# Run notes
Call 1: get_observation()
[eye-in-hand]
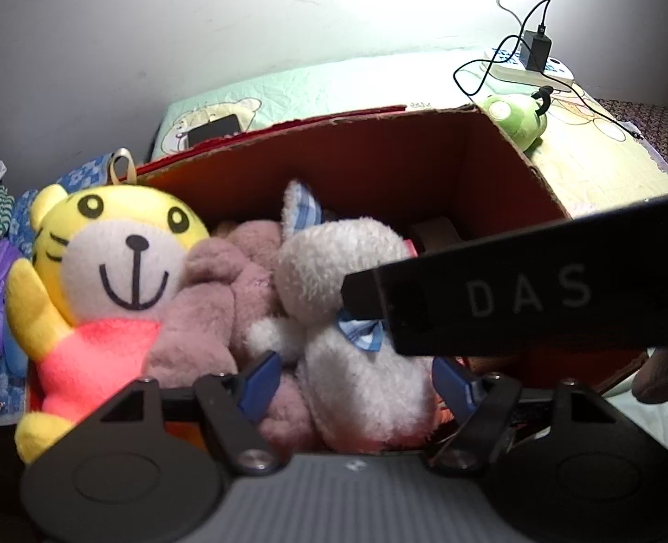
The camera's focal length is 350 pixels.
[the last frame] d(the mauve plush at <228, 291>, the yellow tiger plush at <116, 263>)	5.7 cm
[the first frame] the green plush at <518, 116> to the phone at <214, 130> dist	36.5 cm
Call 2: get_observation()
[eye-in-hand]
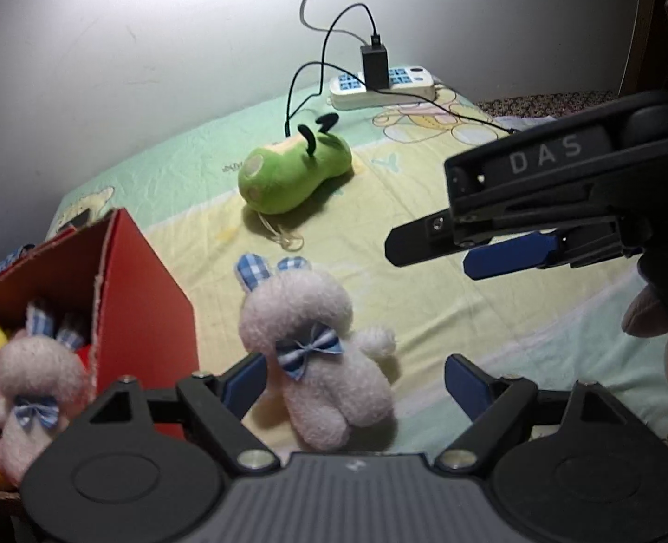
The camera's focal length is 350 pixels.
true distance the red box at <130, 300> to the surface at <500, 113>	80.7 cm
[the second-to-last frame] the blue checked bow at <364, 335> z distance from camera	14.5 cm
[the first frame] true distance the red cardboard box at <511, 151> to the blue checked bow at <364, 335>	13.5 cm
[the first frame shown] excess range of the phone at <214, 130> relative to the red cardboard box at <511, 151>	23.2 cm
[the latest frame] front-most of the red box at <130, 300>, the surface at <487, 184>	The surface at <487, 184>
